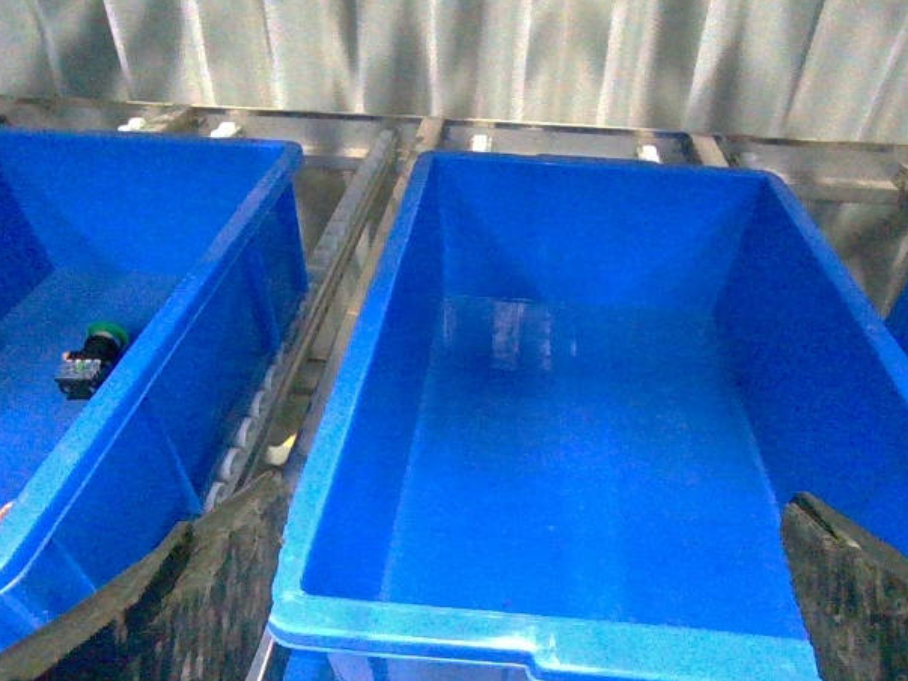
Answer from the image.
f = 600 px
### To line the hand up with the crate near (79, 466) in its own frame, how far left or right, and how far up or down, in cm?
Left by 21.4 cm, down by 13.0 cm.

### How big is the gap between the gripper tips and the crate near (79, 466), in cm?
~29.9 cm.

